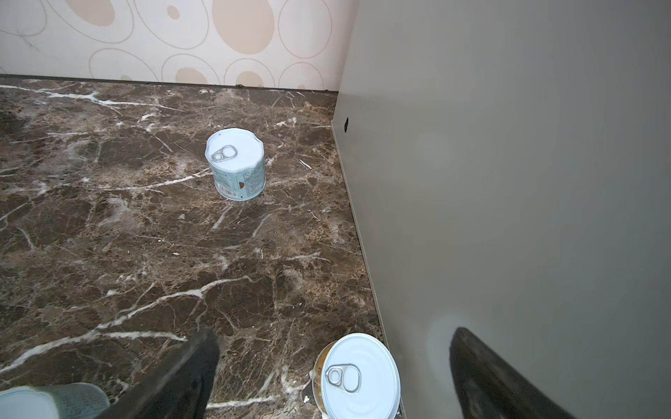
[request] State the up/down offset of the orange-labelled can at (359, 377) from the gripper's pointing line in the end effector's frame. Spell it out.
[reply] fourteen centimetres down
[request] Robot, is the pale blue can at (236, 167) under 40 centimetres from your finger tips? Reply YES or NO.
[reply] YES
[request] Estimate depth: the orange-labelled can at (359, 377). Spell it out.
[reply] twenty-two centimetres
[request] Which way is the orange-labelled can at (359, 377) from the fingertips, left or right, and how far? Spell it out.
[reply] three centimetres right
